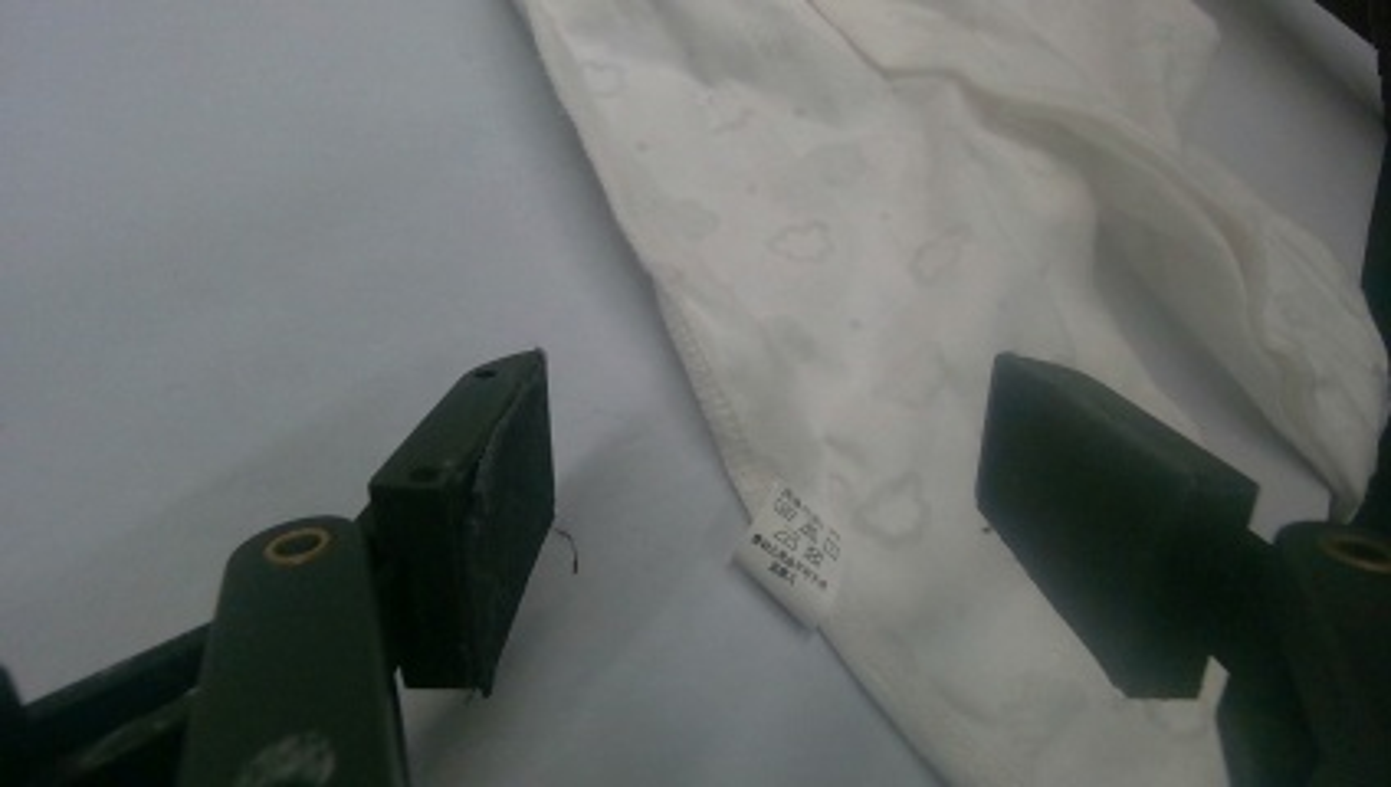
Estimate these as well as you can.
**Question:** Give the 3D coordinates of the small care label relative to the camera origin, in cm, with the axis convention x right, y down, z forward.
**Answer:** (1.7, 3.0, 13.2)

